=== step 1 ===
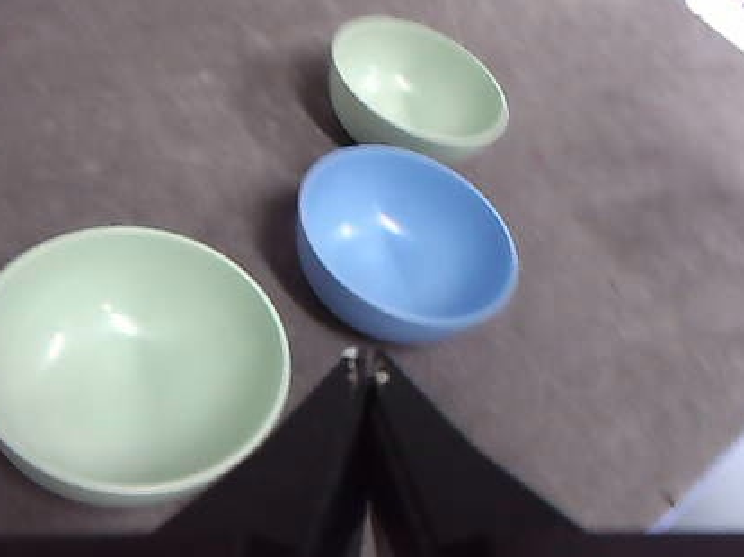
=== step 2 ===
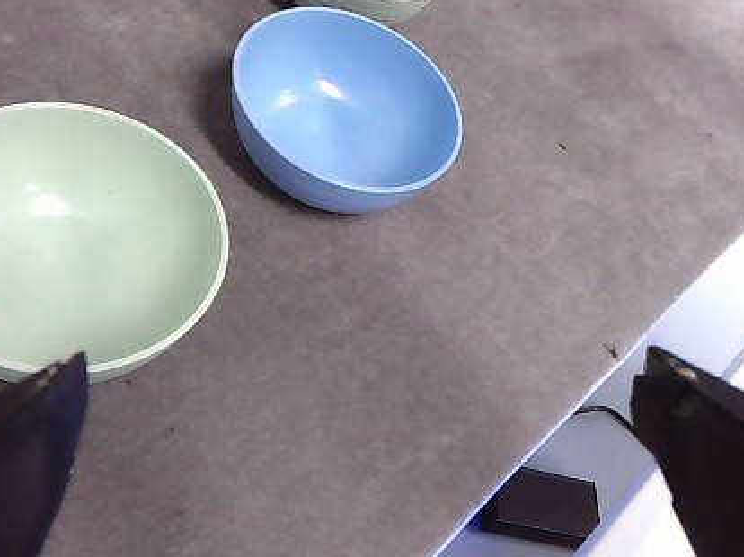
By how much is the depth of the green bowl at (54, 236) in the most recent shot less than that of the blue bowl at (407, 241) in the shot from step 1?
0.144 m

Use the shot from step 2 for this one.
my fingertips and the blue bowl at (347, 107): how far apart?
roughly 0.403 m

